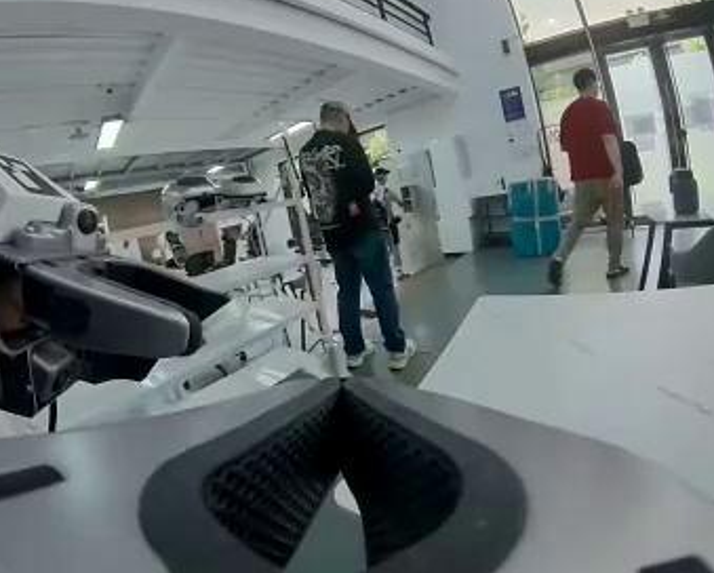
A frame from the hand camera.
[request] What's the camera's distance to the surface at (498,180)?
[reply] 417.0 centimeters
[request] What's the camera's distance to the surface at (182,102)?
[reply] 290.5 centimeters
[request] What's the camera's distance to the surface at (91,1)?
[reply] 91.5 centimeters
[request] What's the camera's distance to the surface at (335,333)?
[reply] 315.6 centimeters
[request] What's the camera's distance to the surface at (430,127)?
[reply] 451.6 centimeters
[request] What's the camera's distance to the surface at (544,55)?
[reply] 326.9 centimeters
